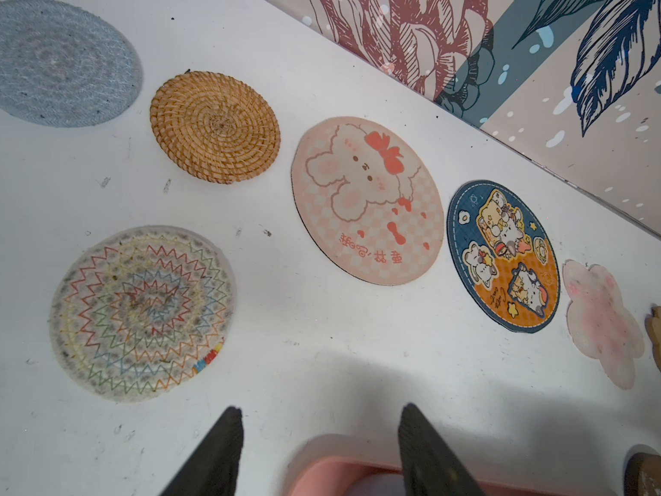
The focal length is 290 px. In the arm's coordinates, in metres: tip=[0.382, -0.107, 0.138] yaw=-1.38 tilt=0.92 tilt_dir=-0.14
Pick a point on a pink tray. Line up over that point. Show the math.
Pink tray: pixel (322, 482)
Where the gripper would land: (249, 396)
Offset right in the picture ~ 0.053 m
Offset up in the picture ~ -0.052 m
Picture right, in the arm's axes = (cos(yaw), sin(yaw)) = (cos(-1.38), sin(-1.38)) = (0.190, -0.982)
Picture up, in the arm's axes = (-sin(yaw), cos(yaw)) = (0.982, 0.190)
Move = offset right * picture right + offset up * picture up = 0.053 * (0.190, -0.982) + (-0.052) * (0.982, 0.190) = (-0.041, -0.062) m
Target = tip + move = (0.382, -0.107) + (-0.041, -0.062) = (0.341, -0.169) m
Distance to move = sqrt((-0.041)**2 + (-0.062)**2) = 0.074 m
Lined up to begin with (within 0.02 m)? 0.074 >= 0.02, so no
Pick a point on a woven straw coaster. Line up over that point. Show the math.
Woven straw coaster: pixel (214, 122)
Where the gripper would land: (249, 396)
Offset right in the picture ~ -0.049 m
Offset up in the picture ~ 0.205 m
Picture right, in the arm's axes = (cos(yaw), sin(yaw)) = (cos(-1.38), sin(-1.38)) = (0.190, -0.982)
Picture up, in the arm's axes = (-sin(yaw), cos(yaw)) = (0.982, 0.190)
Move = offset right * picture right + offset up * picture up = -0.049 * (0.190, -0.982) + 0.205 * (0.982, 0.190) = (0.192, 0.087) m
Target = tip + move = (0.382, -0.107) + (0.192, 0.087) = (0.574, -0.020) m
Distance to move = sqrt(0.192**2 + 0.087**2) = 0.211 m
Lined up to begin with (within 0.02 m)? 0.211 >= 0.02, so no
